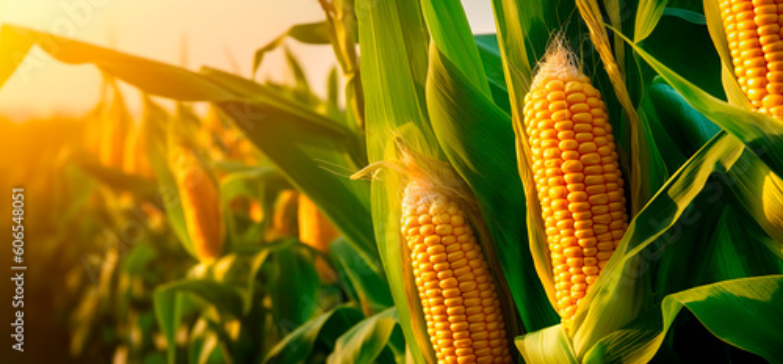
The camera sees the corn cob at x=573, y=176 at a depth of 72.0 cm.
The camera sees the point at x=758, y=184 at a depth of 68.6 cm.
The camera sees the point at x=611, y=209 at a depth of 72.5 cm.
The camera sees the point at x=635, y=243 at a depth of 70.6 cm.
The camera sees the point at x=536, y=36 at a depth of 77.0 cm.
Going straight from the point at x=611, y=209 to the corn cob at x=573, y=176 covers 3.5 cm.
